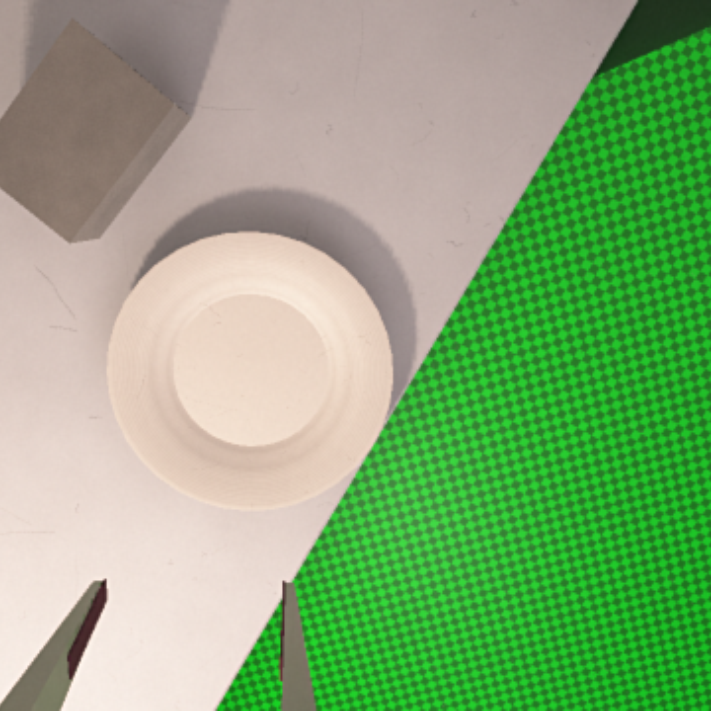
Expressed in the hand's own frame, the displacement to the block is 3.0 inches to the left, 4.5 inches up and 7.7 inches forward.
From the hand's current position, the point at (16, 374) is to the left.
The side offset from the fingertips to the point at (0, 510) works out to 6.0 inches to the left.
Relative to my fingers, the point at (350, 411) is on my right.
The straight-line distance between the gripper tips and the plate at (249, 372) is 9.5 inches.
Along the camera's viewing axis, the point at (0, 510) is 17.2 inches out.
